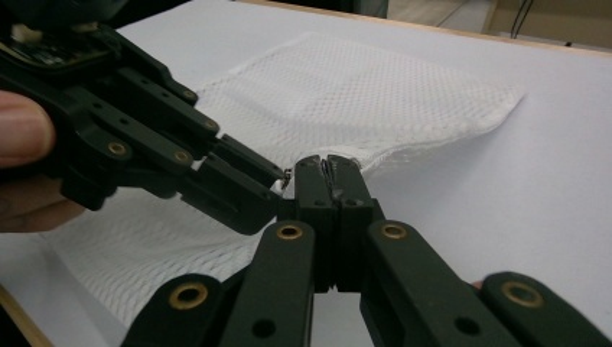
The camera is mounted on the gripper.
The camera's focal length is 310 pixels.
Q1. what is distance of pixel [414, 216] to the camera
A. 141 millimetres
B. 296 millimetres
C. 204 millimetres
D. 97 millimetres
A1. C

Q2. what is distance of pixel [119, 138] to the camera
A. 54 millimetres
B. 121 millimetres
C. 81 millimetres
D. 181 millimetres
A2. B

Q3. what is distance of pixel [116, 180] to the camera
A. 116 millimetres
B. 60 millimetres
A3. A

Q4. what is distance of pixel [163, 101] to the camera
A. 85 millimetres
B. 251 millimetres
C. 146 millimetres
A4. C

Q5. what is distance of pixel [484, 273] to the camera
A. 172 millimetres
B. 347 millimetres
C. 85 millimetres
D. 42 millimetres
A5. A

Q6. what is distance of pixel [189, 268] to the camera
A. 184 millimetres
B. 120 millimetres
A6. A

